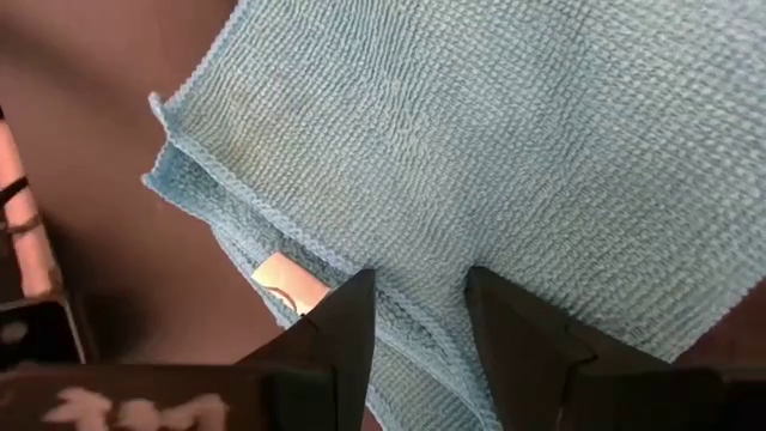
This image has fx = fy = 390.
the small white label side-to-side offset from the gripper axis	4.0 cm to the left.
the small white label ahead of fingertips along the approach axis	0.9 cm.
